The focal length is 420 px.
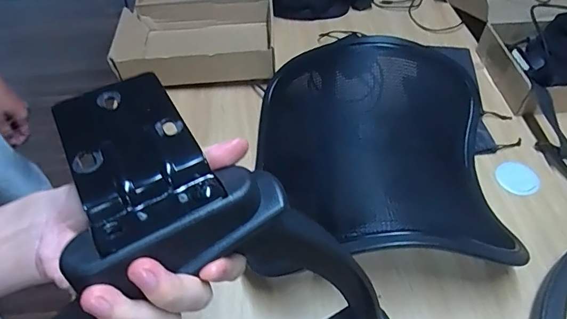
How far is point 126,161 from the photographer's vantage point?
249mm

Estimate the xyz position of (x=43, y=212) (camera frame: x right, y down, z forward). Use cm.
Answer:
(-14.9, 3.3, 26.3)

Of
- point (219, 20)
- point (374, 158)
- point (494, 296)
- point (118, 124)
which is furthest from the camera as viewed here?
point (219, 20)

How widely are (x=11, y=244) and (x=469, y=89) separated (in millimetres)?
672

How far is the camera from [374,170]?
27.80 inches

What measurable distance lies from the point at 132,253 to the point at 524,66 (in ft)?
2.85

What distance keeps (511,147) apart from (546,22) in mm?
325

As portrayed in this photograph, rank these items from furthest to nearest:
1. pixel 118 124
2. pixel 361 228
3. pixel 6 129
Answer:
pixel 6 129, pixel 361 228, pixel 118 124

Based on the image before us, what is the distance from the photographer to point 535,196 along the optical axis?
27.41 inches

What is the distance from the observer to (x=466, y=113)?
715 millimetres

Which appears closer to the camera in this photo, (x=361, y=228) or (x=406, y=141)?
(x=361, y=228)

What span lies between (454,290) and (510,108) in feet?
1.31

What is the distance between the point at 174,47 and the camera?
3.388 ft

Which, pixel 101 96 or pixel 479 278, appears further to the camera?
pixel 479 278

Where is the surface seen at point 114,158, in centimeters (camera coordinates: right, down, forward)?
(-10.0, -0.1, 25.1)

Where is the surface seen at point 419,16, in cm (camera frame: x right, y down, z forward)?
(33.9, -35.6, 105.7)

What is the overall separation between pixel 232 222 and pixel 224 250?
17 millimetres

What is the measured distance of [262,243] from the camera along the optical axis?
26.7 centimetres

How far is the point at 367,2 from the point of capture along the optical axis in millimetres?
1047

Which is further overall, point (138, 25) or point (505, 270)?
point (138, 25)

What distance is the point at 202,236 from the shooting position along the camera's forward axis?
238 millimetres

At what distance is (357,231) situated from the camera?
1.650 feet

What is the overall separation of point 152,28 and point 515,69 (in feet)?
2.59
